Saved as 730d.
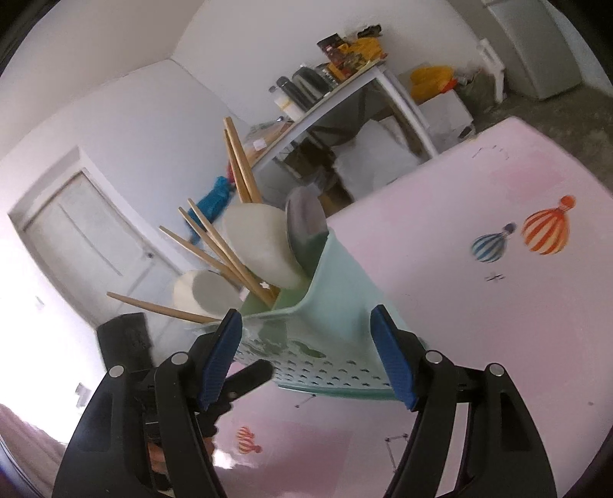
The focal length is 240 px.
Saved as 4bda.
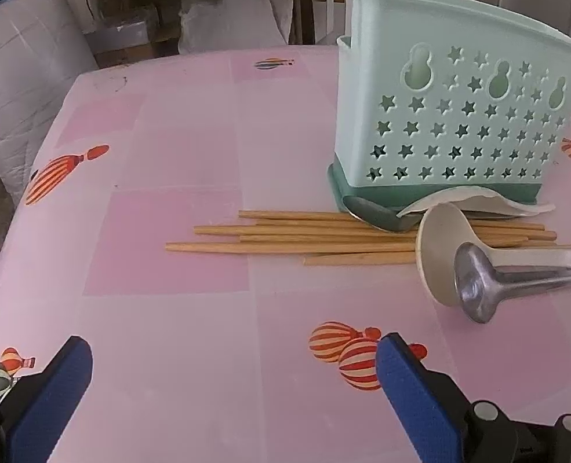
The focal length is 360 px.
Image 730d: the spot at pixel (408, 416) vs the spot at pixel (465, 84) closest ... the spot at pixel (408, 416)
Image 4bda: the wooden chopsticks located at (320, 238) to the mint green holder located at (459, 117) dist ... 4.6 in
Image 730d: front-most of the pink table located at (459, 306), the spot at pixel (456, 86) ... the pink table located at (459, 306)
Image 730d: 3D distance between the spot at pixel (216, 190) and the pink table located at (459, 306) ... 51.4 in
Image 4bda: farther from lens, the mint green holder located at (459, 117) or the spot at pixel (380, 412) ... the mint green holder located at (459, 117)
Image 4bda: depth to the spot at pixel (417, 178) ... 8.7 in
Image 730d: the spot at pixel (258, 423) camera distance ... 8.9 in
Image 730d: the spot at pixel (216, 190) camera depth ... 48.9 in
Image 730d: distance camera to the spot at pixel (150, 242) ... 63.2 in
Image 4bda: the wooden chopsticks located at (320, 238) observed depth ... 8.6 in
